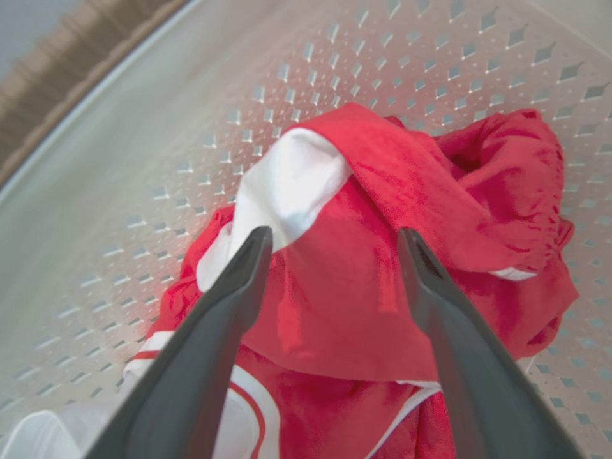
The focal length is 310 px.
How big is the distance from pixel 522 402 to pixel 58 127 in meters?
0.300

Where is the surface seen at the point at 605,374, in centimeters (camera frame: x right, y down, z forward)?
(15.1, 7.4, 14.3)

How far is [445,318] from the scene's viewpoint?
71mm

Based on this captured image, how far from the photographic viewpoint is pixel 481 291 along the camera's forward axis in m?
0.122

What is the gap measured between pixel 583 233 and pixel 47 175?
0.351 m

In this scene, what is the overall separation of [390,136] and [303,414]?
12.8cm

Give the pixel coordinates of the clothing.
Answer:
[364, 281]

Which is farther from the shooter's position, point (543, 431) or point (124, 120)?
point (124, 120)

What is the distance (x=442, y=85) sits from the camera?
152 millimetres

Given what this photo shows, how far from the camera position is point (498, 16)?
0.361 ft

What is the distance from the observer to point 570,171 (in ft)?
0.470

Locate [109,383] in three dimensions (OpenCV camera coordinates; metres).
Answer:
(-0.089, 0.070, 0.146)

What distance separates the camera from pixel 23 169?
0.229 m

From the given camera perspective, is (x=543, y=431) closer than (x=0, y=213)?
Yes

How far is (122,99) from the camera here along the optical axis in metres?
0.228

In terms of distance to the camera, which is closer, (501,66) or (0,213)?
(501,66)

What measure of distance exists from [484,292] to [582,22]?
10.3 cm

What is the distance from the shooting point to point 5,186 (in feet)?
0.756
